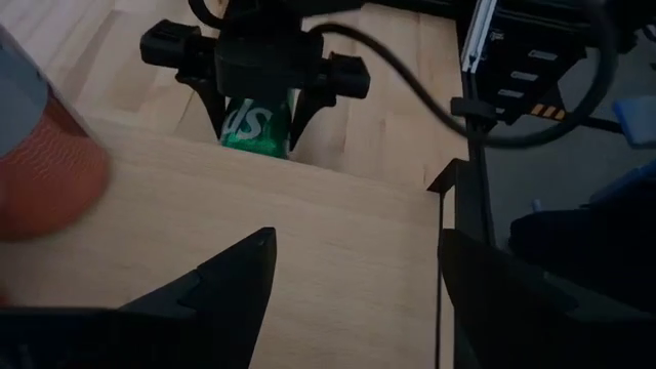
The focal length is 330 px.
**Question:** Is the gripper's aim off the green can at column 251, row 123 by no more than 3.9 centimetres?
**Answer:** No

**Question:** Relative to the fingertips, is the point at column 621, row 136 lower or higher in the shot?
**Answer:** Higher

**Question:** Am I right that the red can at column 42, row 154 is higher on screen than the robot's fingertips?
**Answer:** Yes

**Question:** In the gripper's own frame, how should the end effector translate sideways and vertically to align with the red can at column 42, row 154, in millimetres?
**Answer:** 120 millimetres left, 24 millimetres up

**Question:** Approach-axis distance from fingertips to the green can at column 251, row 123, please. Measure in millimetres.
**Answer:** 190 millimetres

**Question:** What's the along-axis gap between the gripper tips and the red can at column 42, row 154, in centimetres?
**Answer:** 2.5 centimetres

